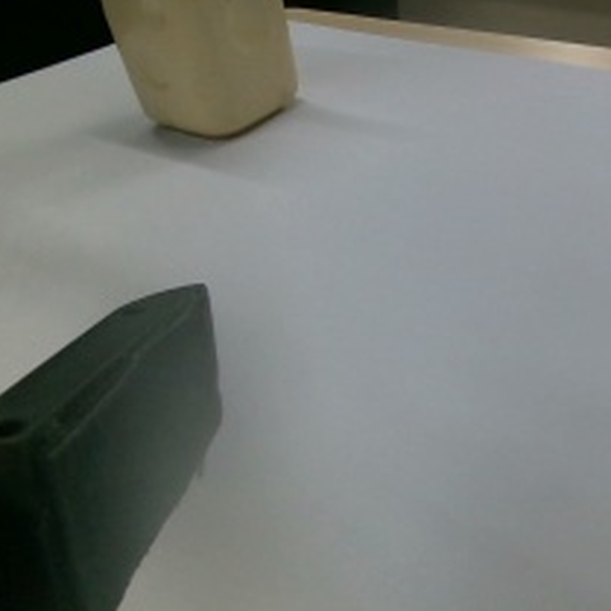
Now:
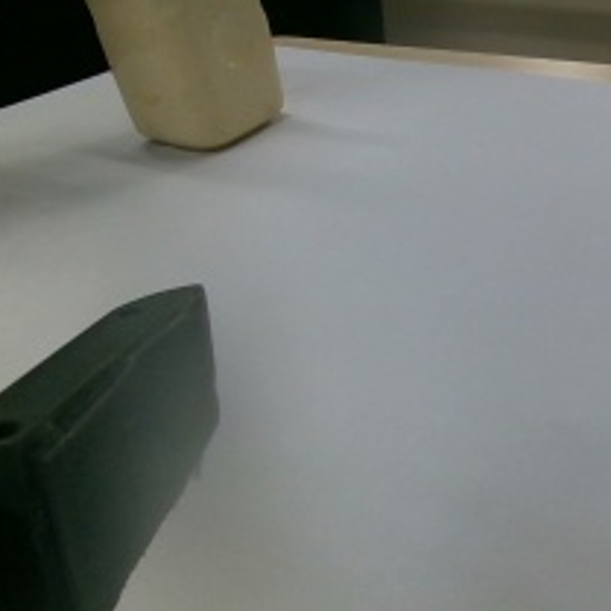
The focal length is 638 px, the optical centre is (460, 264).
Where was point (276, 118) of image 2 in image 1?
[289, 104]
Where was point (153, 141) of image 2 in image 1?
[162, 126]
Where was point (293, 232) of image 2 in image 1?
[307, 233]
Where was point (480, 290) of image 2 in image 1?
[503, 307]
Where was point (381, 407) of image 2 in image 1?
[400, 438]
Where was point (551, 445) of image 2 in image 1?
[578, 489]
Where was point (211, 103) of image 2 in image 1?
[223, 89]
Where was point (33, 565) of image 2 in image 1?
on the gripper
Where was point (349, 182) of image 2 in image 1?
[365, 178]
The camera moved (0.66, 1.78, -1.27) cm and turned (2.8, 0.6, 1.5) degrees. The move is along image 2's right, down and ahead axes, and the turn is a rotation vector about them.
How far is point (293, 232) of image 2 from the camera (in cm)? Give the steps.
In image 1: (307, 233)
Lens distortion: small
Without the rotation = (307, 233) rotated by (-2.8, -0.6, -1.5) degrees = (300, 268)
Shift in y = 268 − 232 = 36 px
Pixels from centre = 268 − 264 = 4 px
Depth = (focal length × move down − pixels from centre × move ahead) / shift = (638 × 1.78 − 4 × (-1.27)) / 36 = (1135.64 − (-5.08)) / 36 = 1140.72 / 36 = 31.7 cm
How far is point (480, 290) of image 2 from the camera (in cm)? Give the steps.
In image 1: (503, 307)
Lens distortion: small
Without the rotation = (503, 307) rotated by (-2.8, -0.6, -1.5) degrees = (498, 337)
Shift in y = 337 − 290 = 47 px
Pixels from centre = 337 − 264 = 73 px
Depth = (focal length × move down − pixels from centre × move ahead) / shift = (638 × 1.78 − 73 × (-1.27)) / 47 = (1135.64 − (-92.71)) / 47 = 1228.35 / 47 = 26.1 cm
